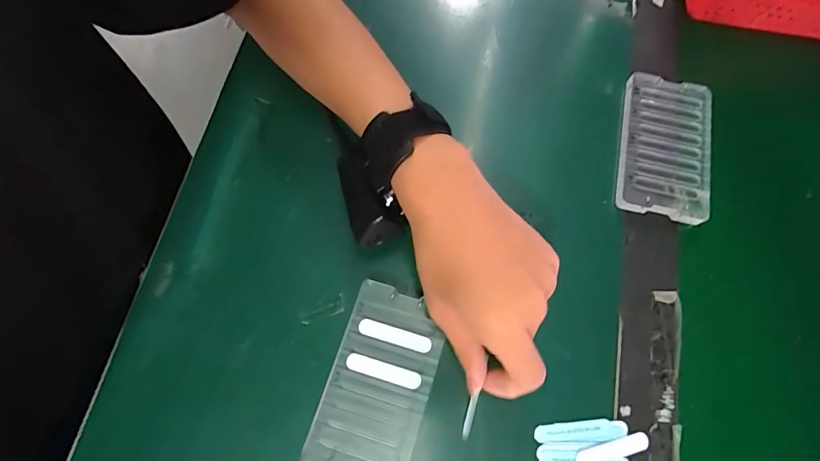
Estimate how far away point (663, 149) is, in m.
0.337
